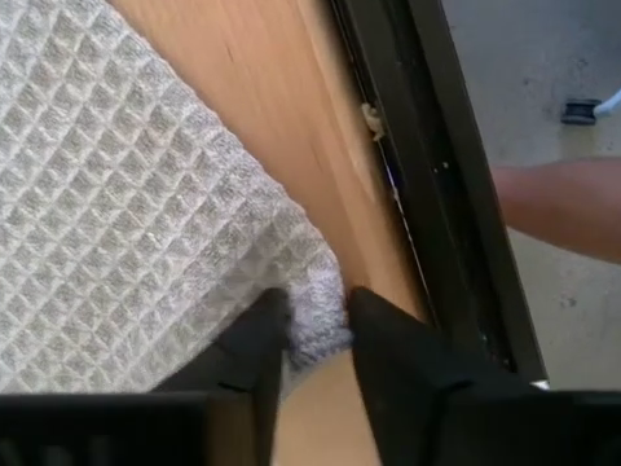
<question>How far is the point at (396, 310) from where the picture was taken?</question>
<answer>Roughly 9.2 cm.</answer>
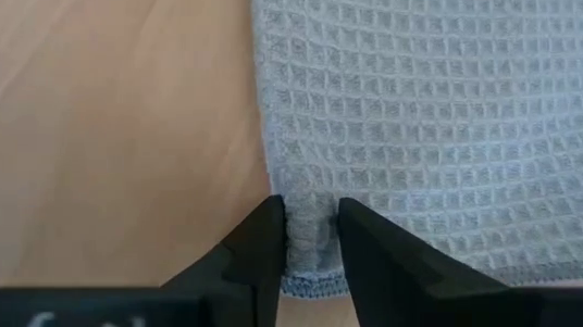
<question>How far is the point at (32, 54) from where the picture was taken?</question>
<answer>Roughly 9.0 cm.</answer>
